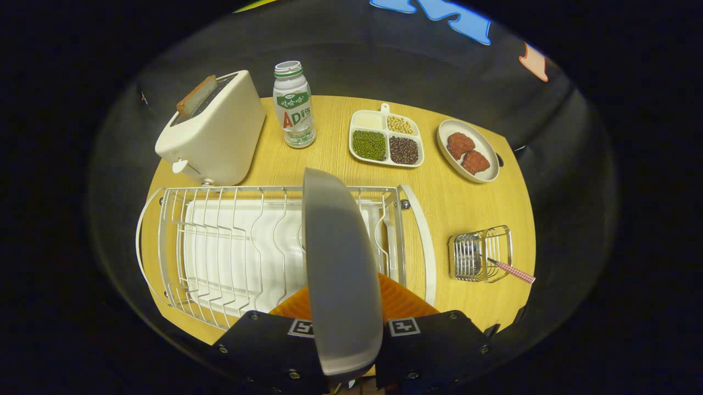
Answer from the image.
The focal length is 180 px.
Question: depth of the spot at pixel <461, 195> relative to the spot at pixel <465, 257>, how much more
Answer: Approx. 3.4 inches

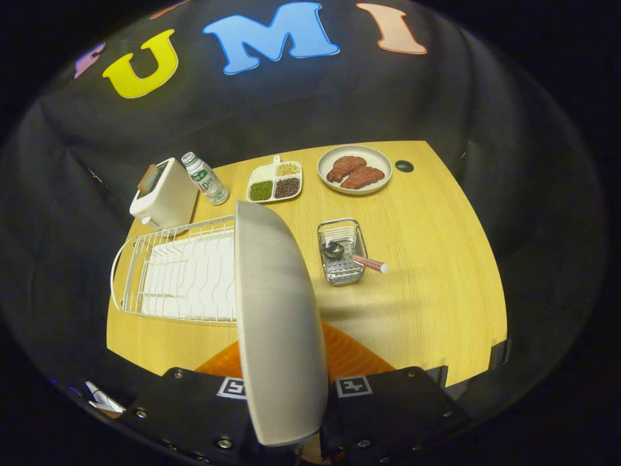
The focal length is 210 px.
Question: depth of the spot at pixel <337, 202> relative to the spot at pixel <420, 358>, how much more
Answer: Approx. 9.3 inches

